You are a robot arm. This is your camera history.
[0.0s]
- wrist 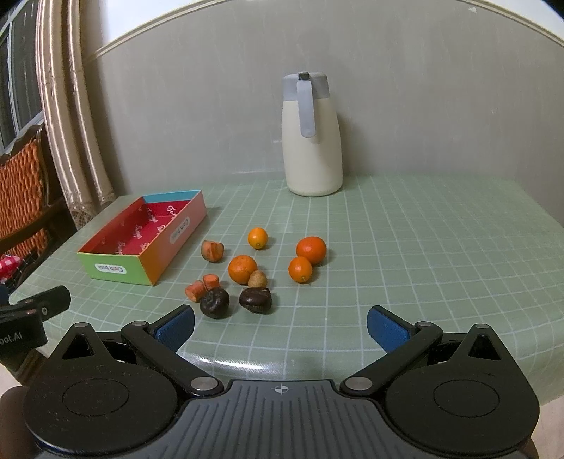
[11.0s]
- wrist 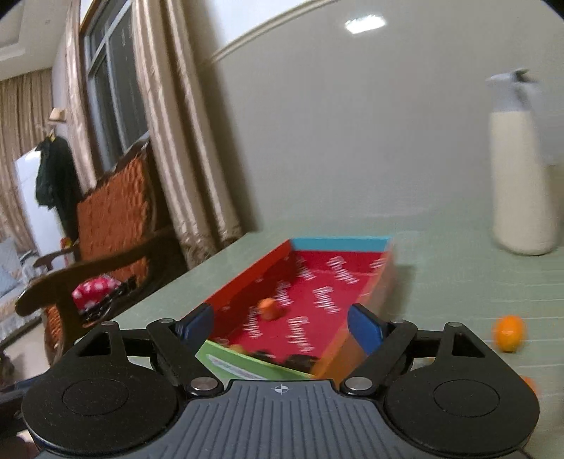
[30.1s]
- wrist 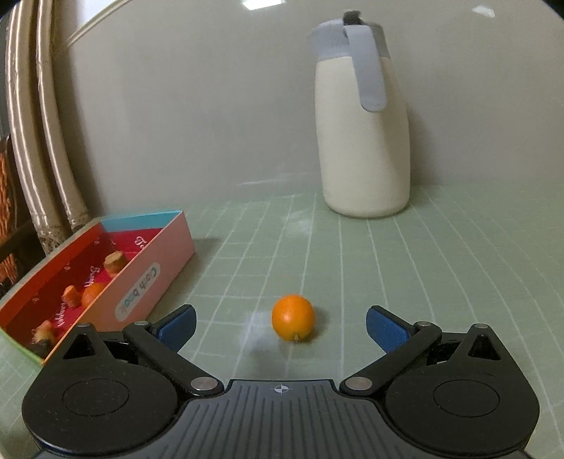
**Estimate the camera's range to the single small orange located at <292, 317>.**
Looks like 0.172 metres.

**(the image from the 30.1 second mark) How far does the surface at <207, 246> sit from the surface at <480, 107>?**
0.523 metres

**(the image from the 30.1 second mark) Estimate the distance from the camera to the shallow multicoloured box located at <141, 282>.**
Depth: 0.221 metres.

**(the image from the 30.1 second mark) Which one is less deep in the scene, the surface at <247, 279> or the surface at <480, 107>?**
Pretty sure it's the surface at <247, 279>.

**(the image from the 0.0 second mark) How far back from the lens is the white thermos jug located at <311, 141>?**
About 0.488 metres from the camera.

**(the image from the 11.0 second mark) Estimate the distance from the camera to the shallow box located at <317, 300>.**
Its depth is about 0.336 metres.

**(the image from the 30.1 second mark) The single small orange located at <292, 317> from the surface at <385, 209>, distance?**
I get 0.216 metres.

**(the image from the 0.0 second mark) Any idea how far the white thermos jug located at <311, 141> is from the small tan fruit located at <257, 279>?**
Straight line: 0.309 metres.

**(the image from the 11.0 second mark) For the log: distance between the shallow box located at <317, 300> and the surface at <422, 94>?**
My estimate is 0.422 metres.

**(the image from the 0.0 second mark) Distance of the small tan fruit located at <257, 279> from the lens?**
Somewhere near 0.321 metres.

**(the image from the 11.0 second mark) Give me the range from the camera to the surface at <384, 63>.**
Roughly 0.402 metres from the viewpoint.

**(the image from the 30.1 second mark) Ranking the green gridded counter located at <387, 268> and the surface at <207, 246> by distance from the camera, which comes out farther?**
The surface at <207, 246> is farther.

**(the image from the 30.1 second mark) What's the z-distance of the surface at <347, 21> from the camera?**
About 0.215 metres.

